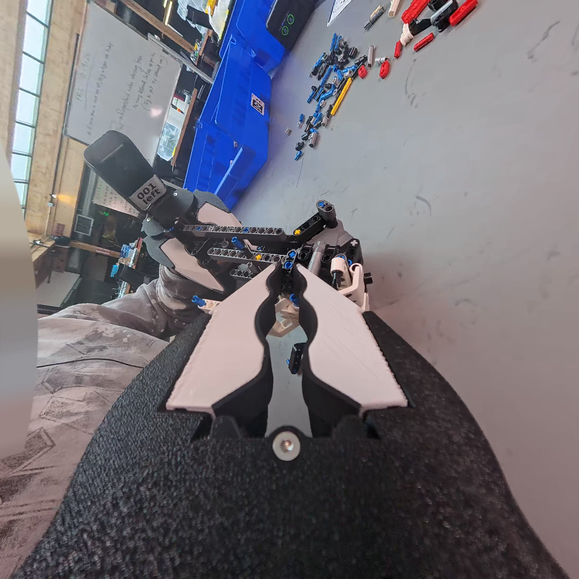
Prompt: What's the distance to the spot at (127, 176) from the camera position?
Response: 9.7 inches

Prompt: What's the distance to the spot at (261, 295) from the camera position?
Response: 4.1 inches

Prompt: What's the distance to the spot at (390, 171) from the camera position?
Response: 7.9 inches

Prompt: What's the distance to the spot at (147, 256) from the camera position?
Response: 158.7 inches

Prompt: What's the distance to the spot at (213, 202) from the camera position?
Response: 11.1 inches

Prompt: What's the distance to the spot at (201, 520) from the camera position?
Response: 1.6 inches

